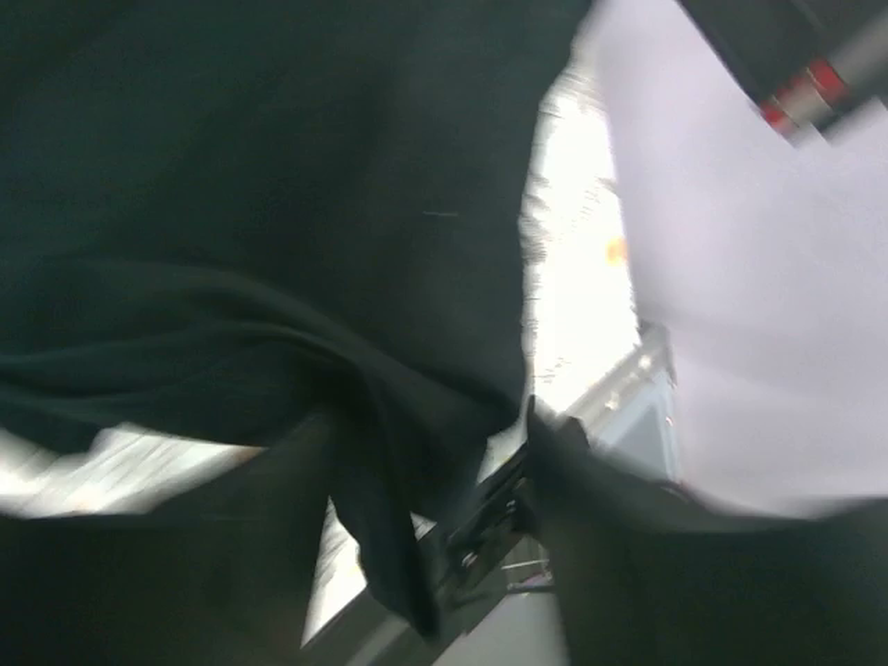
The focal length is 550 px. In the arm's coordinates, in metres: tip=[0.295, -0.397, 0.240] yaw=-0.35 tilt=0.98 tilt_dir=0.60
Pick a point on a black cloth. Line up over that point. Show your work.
Black cloth: pixel (260, 197)
Spot straight below the gripper: (213, 339)
Gap right in the image ≈ 0.042 m
Gap up in the image ≈ 0.076 m
Image right, in the arm's axes = (cos(yaw), sin(yaw)) = (cos(-0.35), sin(-0.35)) = (0.939, -0.343)
Image up, in the arm's axes = (-sin(yaw), cos(yaw)) = (0.343, 0.939)
Move = gap right × image right + gap up × image up = 0.042 × (0.939, -0.343) + 0.076 × (0.343, 0.939) = (0.066, 0.057) m
Target = tip + move = (0.295, -0.397) + (0.066, 0.057) = (0.361, -0.340) m
Length of the move = √(0.066² + 0.057²) = 0.087 m
Lined up before moving (within 0.02 m)? 0.087 ≥ 0.02, so no
